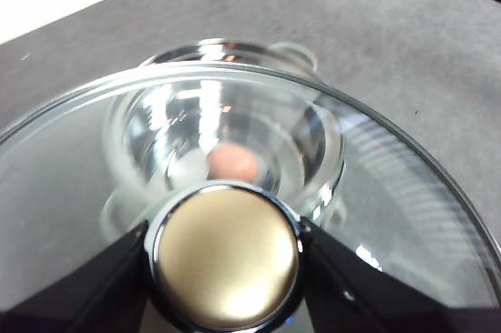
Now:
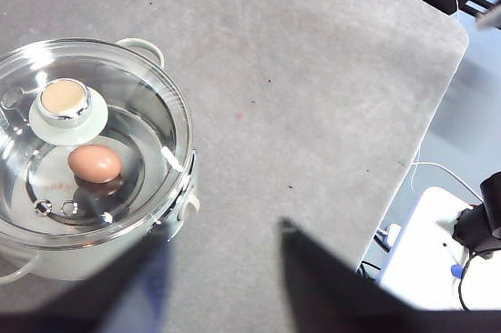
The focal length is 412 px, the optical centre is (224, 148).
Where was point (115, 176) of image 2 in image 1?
[248, 180]
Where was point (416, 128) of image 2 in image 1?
out of view
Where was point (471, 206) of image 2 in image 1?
out of view
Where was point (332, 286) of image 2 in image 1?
on the gripper
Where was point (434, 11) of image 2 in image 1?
out of view
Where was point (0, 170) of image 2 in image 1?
[149, 150]
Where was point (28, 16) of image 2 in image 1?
[182, 35]
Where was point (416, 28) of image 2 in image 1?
out of view
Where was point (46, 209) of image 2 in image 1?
hidden
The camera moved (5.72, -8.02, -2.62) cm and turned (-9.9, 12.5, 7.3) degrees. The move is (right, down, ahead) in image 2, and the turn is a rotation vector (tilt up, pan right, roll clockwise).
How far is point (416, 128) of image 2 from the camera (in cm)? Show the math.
Match in image 1: out of view, so can't triangulate
Depth by eye ≈ 65.7 cm
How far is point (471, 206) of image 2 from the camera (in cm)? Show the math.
Match in image 1: out of view, so can't triangulate
Depth by eye ≈ 60.6 cm
